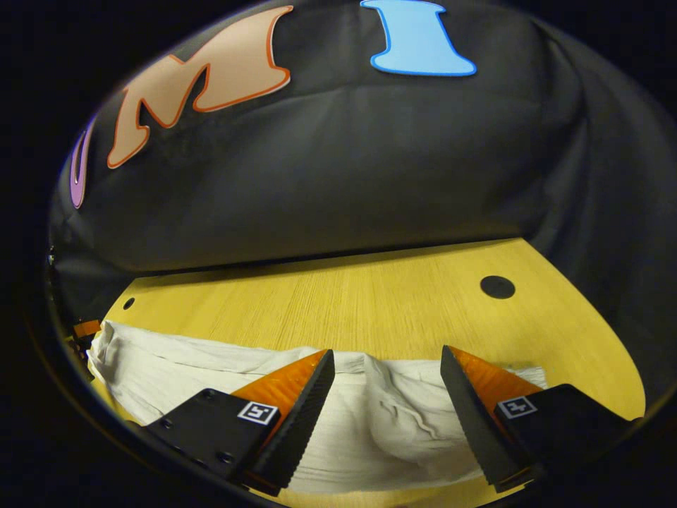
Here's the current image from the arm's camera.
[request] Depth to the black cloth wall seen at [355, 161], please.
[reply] approximately 27.8 centimetres
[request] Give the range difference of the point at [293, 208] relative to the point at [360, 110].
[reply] approximately 8.7 centimetres
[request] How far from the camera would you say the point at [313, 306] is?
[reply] approximately 34.7 centimetres
